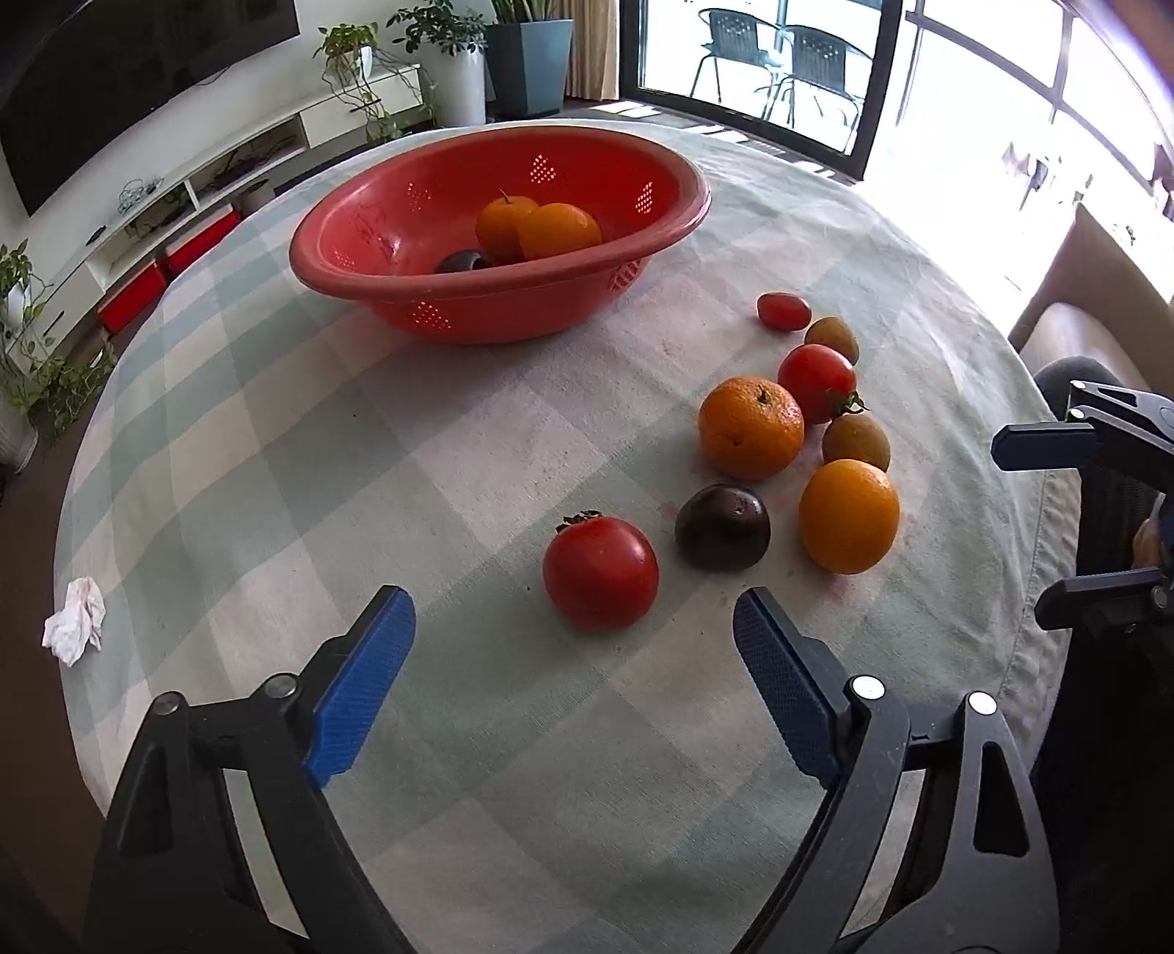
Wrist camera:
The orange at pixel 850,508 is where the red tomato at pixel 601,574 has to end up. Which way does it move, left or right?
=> Right.
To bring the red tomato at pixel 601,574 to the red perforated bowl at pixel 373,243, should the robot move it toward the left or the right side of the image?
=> Left.
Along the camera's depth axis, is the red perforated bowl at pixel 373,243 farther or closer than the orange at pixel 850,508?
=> Farther.
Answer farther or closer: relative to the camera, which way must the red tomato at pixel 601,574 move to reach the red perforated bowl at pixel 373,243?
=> Farther.
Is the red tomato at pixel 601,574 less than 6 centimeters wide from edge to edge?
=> Yep.
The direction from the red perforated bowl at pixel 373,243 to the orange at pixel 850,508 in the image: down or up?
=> Down.
